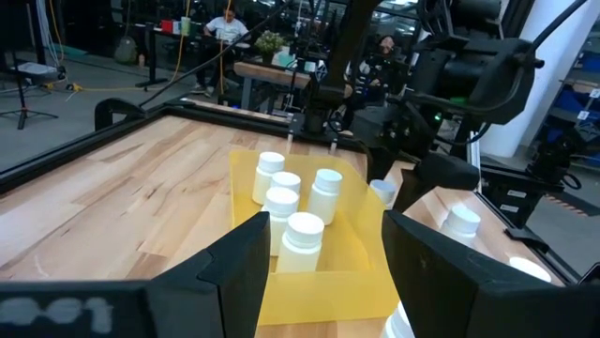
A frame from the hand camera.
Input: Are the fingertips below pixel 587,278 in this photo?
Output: No.
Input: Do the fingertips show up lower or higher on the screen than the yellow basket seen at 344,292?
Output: The fingertips are higher in the camera image.
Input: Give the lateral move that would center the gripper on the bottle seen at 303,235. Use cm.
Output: Something like 1.0 cm to the left.
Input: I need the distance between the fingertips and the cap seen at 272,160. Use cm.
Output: Looks like 31.9 cm.
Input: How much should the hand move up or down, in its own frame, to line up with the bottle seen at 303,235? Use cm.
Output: The gripper's vertical error to the bottle seen at 303,235, expressed in its own frame, is 9.3 cm down.
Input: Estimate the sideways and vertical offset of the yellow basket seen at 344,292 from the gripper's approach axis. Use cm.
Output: You'd move 2.6 cm to the right and 13.0 cm down.
